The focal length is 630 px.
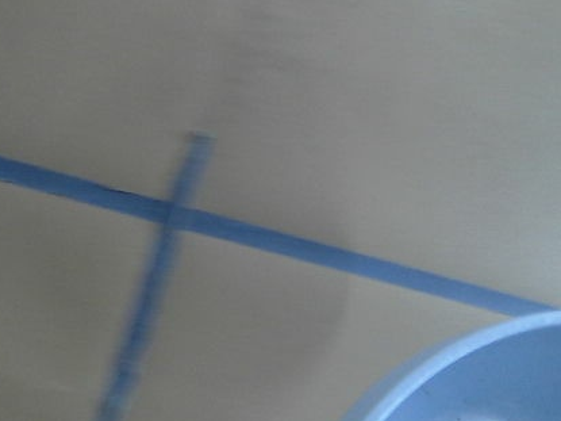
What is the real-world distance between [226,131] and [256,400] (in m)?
0.12

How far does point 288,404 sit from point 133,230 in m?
0.10

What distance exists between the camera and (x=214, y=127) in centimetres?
28.2

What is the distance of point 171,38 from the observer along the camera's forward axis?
0.28 m

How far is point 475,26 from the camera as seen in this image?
0.32m

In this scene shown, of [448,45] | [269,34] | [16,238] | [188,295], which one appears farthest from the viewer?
[448,45]

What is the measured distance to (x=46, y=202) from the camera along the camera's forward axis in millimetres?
258

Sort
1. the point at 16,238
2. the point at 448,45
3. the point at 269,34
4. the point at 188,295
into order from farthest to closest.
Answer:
the point at 448,45 > the point at 269,34 > the point at 188,295 > the point at 16,238

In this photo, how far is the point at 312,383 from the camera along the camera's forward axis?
28.4 cm

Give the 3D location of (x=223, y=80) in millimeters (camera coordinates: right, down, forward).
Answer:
(-26, -58, 286)

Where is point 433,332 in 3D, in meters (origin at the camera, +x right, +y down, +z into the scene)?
(0.073, 0.058, 0.302)

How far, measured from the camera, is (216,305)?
0.28 m

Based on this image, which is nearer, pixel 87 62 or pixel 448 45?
pixel 87 62

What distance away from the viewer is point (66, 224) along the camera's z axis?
0.859 feet

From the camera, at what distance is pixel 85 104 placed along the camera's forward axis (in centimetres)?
26.3

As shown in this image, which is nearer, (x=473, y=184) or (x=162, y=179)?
(x=162, y=179)

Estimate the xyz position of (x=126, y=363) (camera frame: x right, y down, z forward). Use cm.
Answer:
(-6.6, 6.6, 26.4)

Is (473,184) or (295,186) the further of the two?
(473,184)

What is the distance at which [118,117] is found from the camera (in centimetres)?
27.1

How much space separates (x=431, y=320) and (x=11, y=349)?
0.620 ft

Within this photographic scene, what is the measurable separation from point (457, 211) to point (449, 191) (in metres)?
0.01

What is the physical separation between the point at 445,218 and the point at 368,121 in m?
0.06

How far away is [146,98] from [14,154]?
0.06 m
